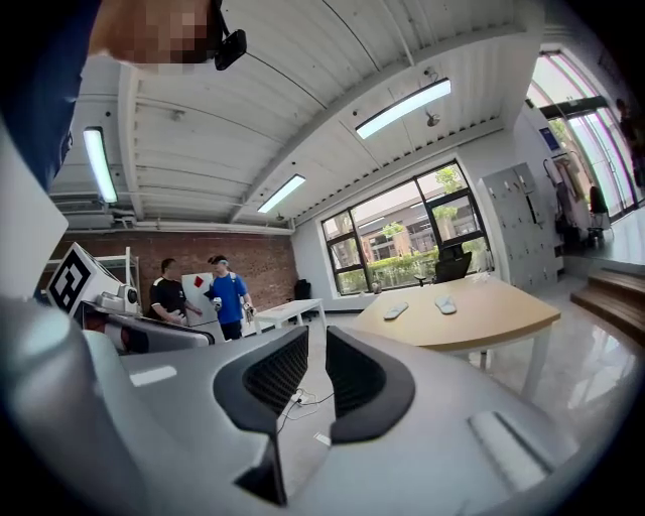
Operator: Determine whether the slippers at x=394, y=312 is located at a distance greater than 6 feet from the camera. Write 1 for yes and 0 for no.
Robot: 0
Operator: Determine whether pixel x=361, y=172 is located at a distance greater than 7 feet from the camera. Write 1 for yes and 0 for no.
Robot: 1
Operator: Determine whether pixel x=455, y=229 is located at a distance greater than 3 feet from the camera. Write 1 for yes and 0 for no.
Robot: 1
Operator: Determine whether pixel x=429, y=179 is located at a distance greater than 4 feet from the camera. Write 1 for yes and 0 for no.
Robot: 1
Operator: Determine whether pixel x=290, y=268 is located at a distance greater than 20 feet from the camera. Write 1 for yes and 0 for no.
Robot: 0
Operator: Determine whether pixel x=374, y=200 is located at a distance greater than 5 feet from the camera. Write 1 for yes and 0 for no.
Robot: 1
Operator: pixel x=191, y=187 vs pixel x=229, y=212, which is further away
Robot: pixel x=229, y=212
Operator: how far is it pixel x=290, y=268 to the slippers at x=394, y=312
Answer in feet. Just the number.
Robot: 12
